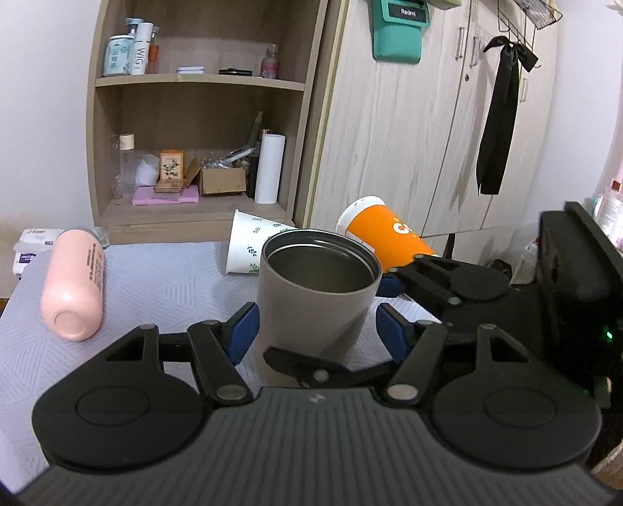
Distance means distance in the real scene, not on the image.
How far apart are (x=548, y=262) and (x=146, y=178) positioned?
84.2 centimetres

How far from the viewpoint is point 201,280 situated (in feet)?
0.97

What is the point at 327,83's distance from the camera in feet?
1.80

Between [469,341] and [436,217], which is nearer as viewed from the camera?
[469,341]

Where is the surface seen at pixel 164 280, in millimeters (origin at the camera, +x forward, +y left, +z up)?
(281, 161, -42)

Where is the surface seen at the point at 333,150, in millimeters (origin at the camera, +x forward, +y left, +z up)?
(620, -42, 200)

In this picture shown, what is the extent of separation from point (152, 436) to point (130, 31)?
29.21 inches

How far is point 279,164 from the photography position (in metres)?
0.72

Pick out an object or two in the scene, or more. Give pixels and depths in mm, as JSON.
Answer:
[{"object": "pale table", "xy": [164, 284], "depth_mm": 275}, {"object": "orange paper cup", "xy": [383, 237], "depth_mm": 344}, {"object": "pink bottle", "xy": [73, 280], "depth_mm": 172}, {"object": "wardrobe", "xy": [409, 116], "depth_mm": 648}, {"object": "grey metal cup", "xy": [317, 299], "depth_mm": 147}]

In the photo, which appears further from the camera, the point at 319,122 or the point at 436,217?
the point at 436,217

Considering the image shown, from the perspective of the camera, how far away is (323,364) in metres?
0.14

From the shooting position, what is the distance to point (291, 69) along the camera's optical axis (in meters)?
0.66

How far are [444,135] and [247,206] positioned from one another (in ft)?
1.89

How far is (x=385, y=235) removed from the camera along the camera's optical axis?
344mm

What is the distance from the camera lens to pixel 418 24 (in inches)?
19.04

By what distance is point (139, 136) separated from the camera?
707 millimetres

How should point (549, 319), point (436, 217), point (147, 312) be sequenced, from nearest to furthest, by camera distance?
point (549, 319) → point (147, 312) → point (436, 217)

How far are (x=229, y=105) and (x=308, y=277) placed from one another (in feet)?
2.51
